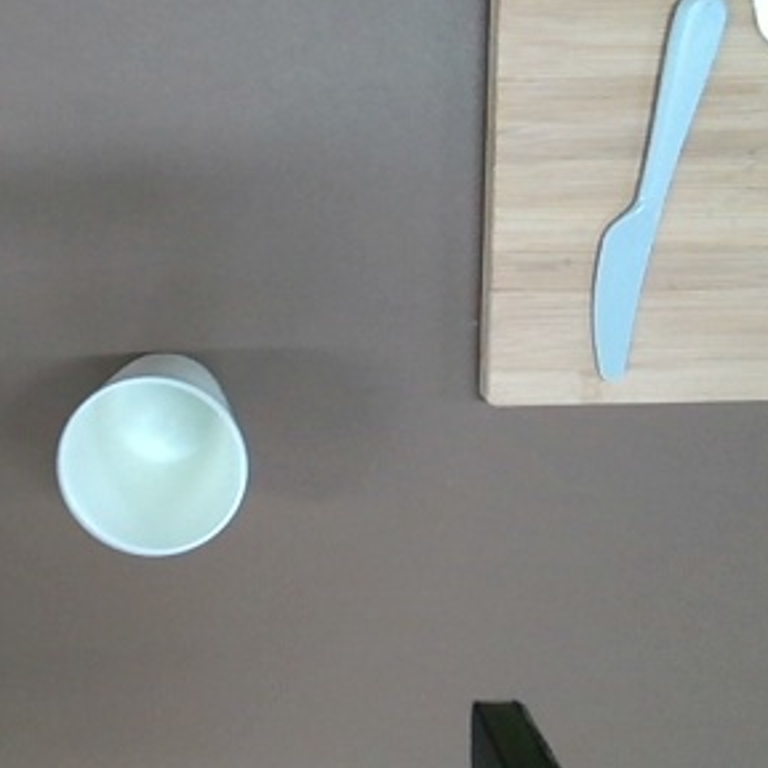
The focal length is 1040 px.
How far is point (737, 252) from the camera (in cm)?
46.5
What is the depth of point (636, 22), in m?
0.443
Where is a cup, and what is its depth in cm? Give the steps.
Position in the image: (150, 449)
Edges: (68, 503), (233, 420)
Span in the image = √((233 − 68)² + (503 − 420)²) = 185 px
Physical span ≈ 8.4 cm
Depth = focal length × physical span / span in the image = 1040 × 8.4 / 185 = 47.2 cm
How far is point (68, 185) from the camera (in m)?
0.474
